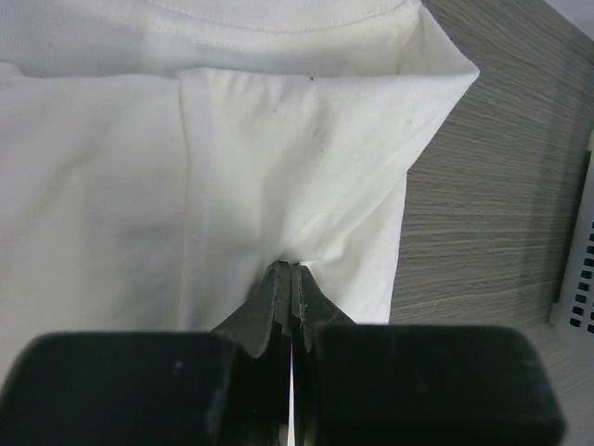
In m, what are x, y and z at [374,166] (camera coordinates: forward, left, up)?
(0.152, -0.032, 0.024)

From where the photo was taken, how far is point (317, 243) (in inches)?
5.81

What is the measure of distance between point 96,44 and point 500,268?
0.861 feet

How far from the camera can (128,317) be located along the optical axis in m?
0.121

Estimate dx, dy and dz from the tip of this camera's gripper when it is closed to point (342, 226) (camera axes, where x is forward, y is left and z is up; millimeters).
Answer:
(4, -22, 18)

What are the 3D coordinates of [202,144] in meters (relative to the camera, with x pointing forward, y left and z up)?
(0.124, 0.032, 0.027)

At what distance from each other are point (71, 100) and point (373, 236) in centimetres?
12.2

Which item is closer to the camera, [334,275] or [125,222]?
[125,222]

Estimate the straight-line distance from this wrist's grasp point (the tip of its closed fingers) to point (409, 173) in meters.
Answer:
0.083

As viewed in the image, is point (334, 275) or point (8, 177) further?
point (334, 275)

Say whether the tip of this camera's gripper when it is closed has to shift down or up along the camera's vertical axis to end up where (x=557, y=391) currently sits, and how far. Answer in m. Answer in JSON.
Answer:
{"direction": "down", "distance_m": 0.145}

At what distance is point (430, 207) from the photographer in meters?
0.198

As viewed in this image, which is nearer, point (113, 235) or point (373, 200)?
point (113, 235)

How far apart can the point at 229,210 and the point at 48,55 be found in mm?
69

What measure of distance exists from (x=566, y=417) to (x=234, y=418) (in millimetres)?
484

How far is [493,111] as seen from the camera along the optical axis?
216 mm

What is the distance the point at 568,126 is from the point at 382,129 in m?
0.216

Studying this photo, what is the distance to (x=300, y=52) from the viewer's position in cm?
14.1

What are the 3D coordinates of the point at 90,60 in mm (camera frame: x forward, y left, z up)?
(104, 60, 47)

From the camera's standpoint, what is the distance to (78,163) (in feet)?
0.352

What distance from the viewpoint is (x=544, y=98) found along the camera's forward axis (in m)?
0.246

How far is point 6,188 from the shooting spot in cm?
9.9

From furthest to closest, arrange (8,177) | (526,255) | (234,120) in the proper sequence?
(526,255)
(234,120)
(8,177)

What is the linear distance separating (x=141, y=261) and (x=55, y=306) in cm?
2.8

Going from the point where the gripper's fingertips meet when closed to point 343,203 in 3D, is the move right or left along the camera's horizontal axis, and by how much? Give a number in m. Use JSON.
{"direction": "right", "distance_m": 0.022}

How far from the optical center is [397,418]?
0.097 ft

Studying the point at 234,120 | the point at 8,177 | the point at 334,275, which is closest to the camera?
the point at 8,177
